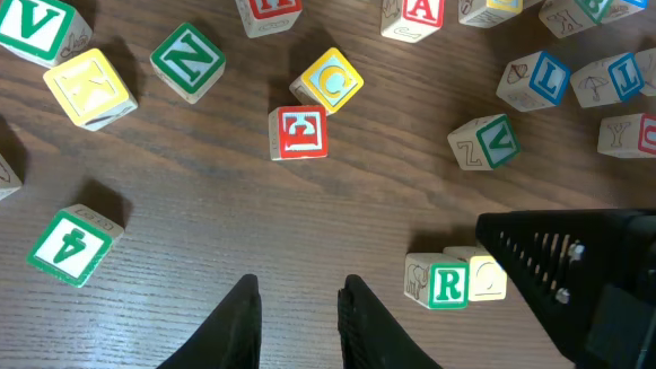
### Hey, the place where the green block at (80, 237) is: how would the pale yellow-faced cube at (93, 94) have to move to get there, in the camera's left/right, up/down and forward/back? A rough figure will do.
1 cm left, then 7 cm down, then 0 cm back

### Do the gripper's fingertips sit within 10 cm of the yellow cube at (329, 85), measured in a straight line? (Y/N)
N

